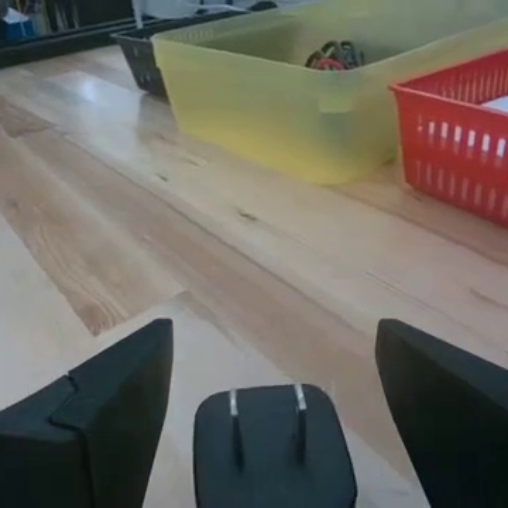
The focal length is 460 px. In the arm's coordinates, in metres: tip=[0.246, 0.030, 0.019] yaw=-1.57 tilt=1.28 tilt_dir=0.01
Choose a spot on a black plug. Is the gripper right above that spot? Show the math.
Black plug: pixel (273, 450)
Spot straight below the gripper: (276, 447)
Error right in the image ~ -0.003 m
Error up in the image ~ -0.026 m
Image right, in the arm's axes = (cos(yaw), sin(yaw)) = (cos(-1.57), sin(-1.57)) = (0.001, -1.000)
Image up, in the arm's axes = (-sin(yaw), cos(yaw)) = (1.000, 0.001)
Move = error right * image right + error up * image up = -0.003 * (0.001, -1.000) + (-0.026) * (1.000, 0.001) = (-0.026, 0.003) m
New position = tip + move = (0.246, 0.030) + (-0.026, 0.003) = (0.220, 0.033) m
Distance to move = sqrt((-0.026)**2 + 0.003**2) = 0.026 m
Lined up (within 0.02 m)? 0.026 >= 0.02, so no
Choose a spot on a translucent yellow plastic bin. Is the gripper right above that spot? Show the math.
Translucent yellow plastic bin: pixel (346, 78)
Spot straight below the gripper: (276, 447)
Error right in the image ~ 0.045 m
Error up in the image ~ 0.156 m
Image right, in the arm's axes = (cos(yaw), sin(yaw)) = (cos(-1.57), sin(-1.57)) = (0.001, -1.000)
Image up, in the arm's axes = (-sin(yaw), cos(yaw)) = (1.000, 0.001)
Move = error right * image right + error up * image up = 0.045 * (0.001, -1.000) + 0.156 * (1.000, 0.001) = (0.156, -0.045) m
New position = tip + move = (0.246, 0.030) + (0.156, -0.045) = (0.402, -0.015) m
Distance to move = sqrt(0.156**2 + (-0.045)**2) = 0.162 m
Lined up (within 0.02 m)? 0.162 >= 0.02, so no
